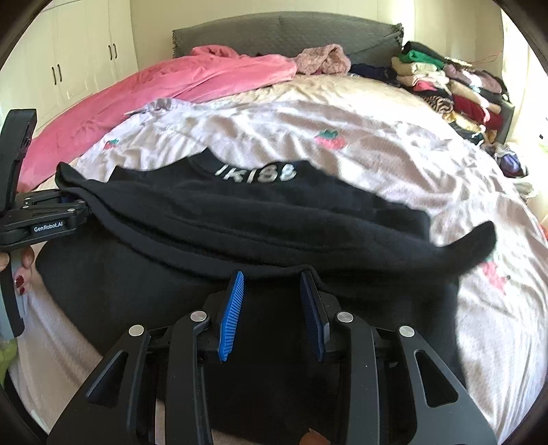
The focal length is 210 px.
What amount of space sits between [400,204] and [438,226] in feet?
0.189

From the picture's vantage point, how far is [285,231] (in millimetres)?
150

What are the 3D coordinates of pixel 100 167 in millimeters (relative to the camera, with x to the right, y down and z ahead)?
(-348, -116, 310)

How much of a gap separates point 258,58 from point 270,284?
105.1cm

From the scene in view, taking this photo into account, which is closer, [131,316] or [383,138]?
[131,316]

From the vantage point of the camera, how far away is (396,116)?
0.506m

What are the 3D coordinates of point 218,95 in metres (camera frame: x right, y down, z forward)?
(-0.200, -0.480, 0.661)

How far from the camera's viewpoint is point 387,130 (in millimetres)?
341

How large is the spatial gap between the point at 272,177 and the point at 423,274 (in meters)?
0.173

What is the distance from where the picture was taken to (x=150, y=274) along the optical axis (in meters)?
0.146

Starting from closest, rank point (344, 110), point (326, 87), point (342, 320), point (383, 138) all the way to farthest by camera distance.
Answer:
point (342, 320) → point (383, 138) → point (344, 110) → point (326, 87)

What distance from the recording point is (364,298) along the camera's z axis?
122 millimetres

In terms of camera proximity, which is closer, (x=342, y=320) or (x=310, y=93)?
(x=342, y=320)

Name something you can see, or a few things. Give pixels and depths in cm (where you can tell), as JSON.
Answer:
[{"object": "headboard", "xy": [284, 34]}, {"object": "pink blanket", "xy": [154, 92], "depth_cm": 56.1}]

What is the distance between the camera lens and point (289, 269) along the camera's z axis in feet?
0.430

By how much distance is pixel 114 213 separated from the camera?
166 millimetres

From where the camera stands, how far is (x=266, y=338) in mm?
116

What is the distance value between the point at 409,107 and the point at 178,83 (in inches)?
35.63
